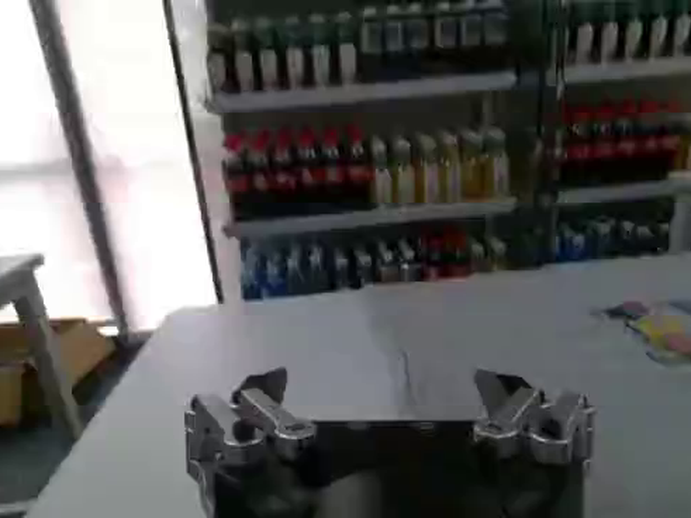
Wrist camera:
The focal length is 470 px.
checking depth order, the spot at pixel (549, 55) or the spot at pixel (82, 472) nearer the camera? Answer: the spot at pixel (82, 472)
Please tell me the depth of the spot at pixel (565, 337) as seen from the camera. Measure in centimetres. Answer: ~43.8 cm
Who's farther from the camera here, the spot at pixel (72, 314) or the spot at pixel (162, 103)? Answer: the spot at pixel (72, 314)
Is the spot at pixel (515, 79) further back in the scene than the spot at pixel (83, 445)? Answer: yep
Kindly provide the distance between the spot at pixel (565, 337) and the spot at pixel (549, 55). Measure in centimetres. Answer: ~99.2 cm
distance from the spot at pixel (82, 472) to the spot at pixel (72, 314)? Measure in centimetres. Answer: ~208.9 cm
Please compute the straight-line distance between the spot at pixel (162, 103) and the spot at pixel (515, 79). Measure in centimetres. Answer: ~132.6 cm
